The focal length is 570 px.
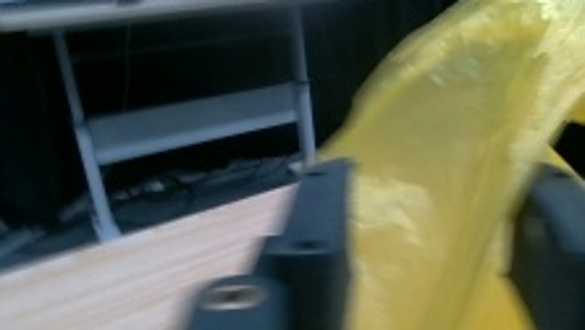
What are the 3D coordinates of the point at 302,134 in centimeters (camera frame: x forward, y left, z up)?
(210.6, -4.6, 10.9)

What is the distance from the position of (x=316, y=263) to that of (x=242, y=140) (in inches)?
89.19

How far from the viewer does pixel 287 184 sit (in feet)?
7.182

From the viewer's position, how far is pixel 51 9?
58.22 inches

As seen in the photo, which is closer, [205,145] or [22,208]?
[22,208]

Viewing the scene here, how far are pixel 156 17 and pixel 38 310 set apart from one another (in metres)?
1.113

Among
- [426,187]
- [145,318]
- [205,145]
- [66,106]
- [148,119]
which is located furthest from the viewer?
[205,145]

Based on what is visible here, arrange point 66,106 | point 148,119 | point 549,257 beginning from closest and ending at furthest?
1. point 549,257
2. point 66,106
3. point 148,119

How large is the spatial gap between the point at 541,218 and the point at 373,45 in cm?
235.0

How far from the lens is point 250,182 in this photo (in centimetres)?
223.3

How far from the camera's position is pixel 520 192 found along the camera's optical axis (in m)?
0.100

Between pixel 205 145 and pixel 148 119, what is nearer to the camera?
pixel 148 119

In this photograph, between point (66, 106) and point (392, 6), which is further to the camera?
point (392, 6)

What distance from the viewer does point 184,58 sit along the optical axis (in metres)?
2.062

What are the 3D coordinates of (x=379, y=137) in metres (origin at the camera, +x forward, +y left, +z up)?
(0.163, -0.025, 0.008)

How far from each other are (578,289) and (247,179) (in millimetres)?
2188

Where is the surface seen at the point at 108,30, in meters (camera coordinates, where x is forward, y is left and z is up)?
(1.962, 0.585, 0.438)

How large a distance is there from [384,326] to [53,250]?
1906 mm

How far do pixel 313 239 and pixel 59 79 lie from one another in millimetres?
1844

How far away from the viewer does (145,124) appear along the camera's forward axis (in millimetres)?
1944

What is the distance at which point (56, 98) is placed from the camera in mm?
1912

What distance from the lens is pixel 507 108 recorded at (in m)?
0.128

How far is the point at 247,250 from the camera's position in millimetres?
519
